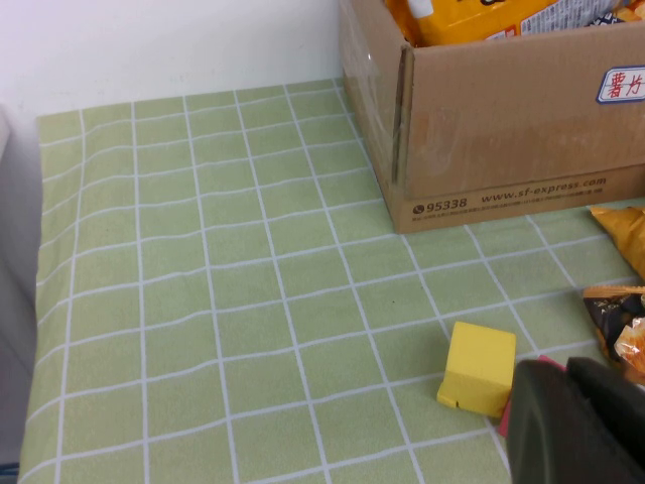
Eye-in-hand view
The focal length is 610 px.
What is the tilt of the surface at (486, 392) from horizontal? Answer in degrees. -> 89 degrees
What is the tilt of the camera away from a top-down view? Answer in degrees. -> 44 degrees
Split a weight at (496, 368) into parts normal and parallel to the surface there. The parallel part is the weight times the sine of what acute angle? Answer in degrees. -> 2 degrees
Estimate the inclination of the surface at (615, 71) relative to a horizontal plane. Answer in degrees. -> 85 degrees
